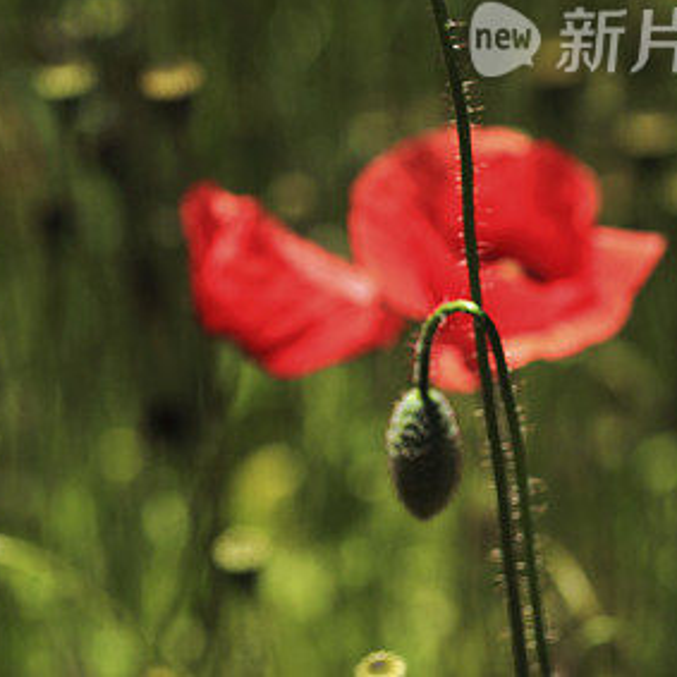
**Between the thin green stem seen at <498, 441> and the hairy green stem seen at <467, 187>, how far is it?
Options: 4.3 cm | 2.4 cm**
4.3 cm

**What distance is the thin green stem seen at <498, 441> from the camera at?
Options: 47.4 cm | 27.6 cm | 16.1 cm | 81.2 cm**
47.4 cm

